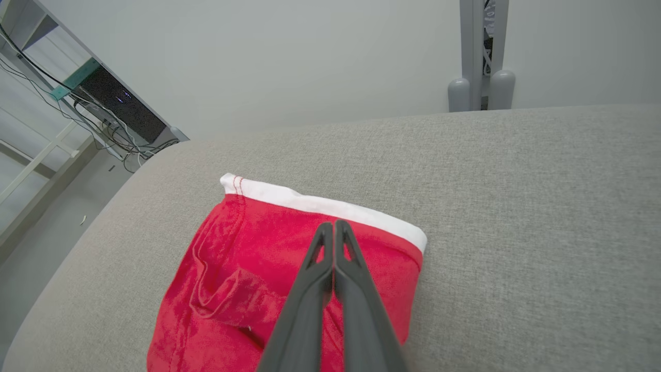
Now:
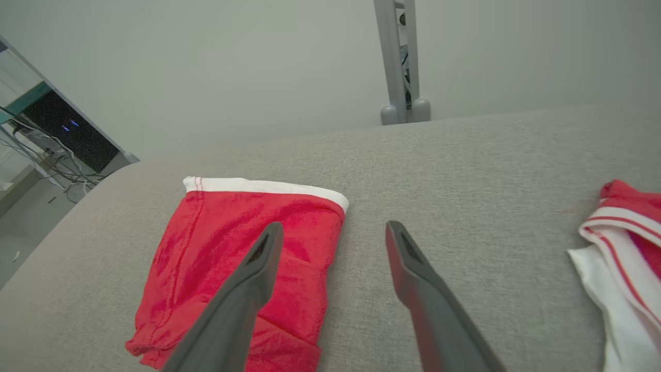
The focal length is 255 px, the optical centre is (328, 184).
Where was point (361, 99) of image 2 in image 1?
[424, 71]
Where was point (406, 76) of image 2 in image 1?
[486, 42]
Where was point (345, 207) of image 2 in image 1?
[423, 249]
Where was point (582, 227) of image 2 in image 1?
out of view
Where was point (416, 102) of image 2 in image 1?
[497, 75]
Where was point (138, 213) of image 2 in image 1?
[174, 207]
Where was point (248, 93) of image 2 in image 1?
[290, 65]
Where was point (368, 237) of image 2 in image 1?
[453, 295]
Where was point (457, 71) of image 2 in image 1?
[558, 34]
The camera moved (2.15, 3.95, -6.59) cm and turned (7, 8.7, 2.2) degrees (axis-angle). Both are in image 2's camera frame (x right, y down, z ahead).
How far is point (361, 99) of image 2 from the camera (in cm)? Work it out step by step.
Same point in image 1: (424, 71)
Lens distortion: small
Corrected for the turn = (424, 71) rotated by (-7, -8.7, -2.2) degrees = (375, 108)
Disparity in x = 375 - 361 = 14 px
Pixels from centre = 375 - 328 = 47 px
Depth = (focal length × move right - pixels from centre × move ahead) / disparity = (255 × 2.15 - 47 × (-6.59)) / 14 = (548.25 - (-309.73)) / 14 = 857.98 / 14 = 61.3 cm
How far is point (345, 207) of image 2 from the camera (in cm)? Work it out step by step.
Same point in image 1: (423, 249)
Lens distortion: small
Corrected for the turn = (423, 249) rotated by (-7, -8.7, -2.2) degrees = (387, 277)
Disparity in y = 277 - 207 = 70 px
Pixels from centre = 277 - 184 = 93 px
Depth = (focal length × move down - pixels from centre × move ahead) / disparity = (255 × 3.95 - 93 × (-6.59)) / 70 = (1007.25 - (-612.87)) / 70 = 1620.12 / 70 = 23.1 cm
